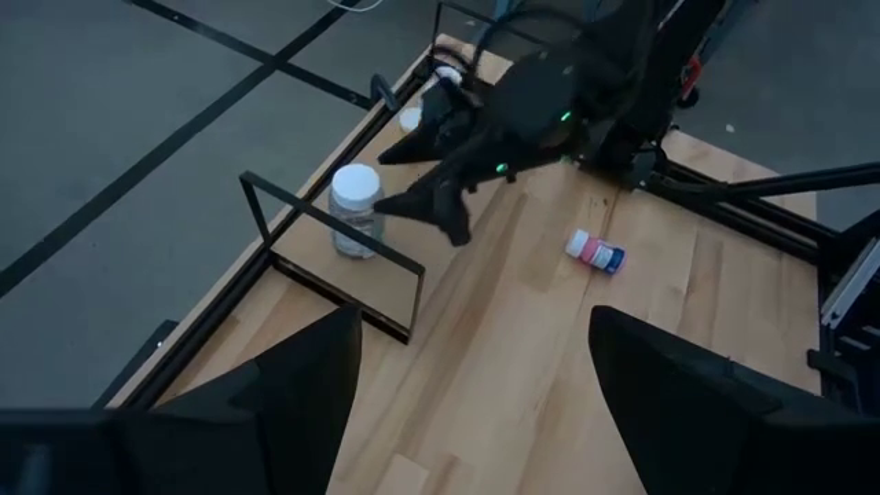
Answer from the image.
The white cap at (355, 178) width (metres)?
0.049 m
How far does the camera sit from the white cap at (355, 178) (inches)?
18.3 in
